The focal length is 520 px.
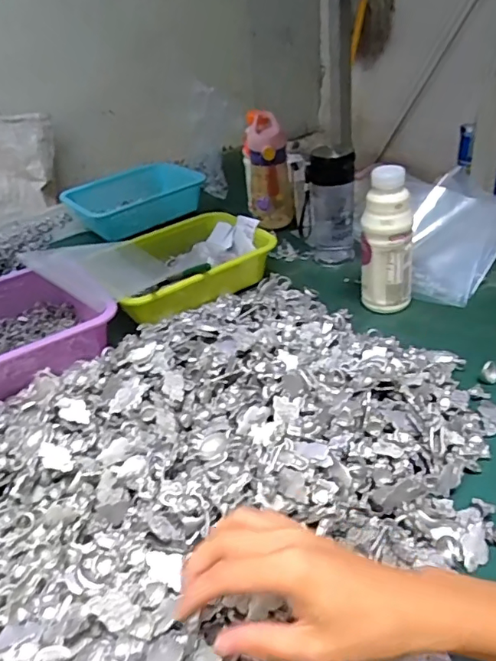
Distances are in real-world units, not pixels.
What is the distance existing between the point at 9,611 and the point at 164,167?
97.4cm

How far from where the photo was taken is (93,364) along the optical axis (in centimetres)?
59.0

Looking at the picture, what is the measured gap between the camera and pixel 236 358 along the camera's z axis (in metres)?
0.563

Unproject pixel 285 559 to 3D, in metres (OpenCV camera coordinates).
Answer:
(0.020, 0.123, 0.280)

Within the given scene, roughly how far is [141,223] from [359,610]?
0.897 meters

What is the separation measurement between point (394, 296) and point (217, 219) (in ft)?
1.148

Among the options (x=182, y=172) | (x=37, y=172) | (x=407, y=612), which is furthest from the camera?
(x=37, y=172)

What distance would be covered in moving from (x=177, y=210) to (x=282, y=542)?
0.884 meters

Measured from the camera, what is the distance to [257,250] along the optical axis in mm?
796

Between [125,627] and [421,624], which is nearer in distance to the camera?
[421,624]

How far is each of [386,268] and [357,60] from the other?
84.58 inches

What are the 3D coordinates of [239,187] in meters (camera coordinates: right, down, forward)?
(-0.019, -0.336, 1.231)

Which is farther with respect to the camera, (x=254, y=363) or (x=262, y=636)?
(x=254, y=363)

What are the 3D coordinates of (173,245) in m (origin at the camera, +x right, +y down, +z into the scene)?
(-0.127, -0.145, 0.889)

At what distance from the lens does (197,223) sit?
2.908 feet

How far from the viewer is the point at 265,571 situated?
0.279m

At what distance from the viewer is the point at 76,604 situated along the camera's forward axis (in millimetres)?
365

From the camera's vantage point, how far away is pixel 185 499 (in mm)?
414

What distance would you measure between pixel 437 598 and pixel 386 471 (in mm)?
172

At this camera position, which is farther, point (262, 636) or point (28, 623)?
point (28, 623)

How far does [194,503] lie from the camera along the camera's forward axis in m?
0.414

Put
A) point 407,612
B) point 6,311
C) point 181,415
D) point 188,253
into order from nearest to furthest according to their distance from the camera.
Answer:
point 407,612
point 181,415
point 6,311
point 188,253

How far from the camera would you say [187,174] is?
115.9 cm
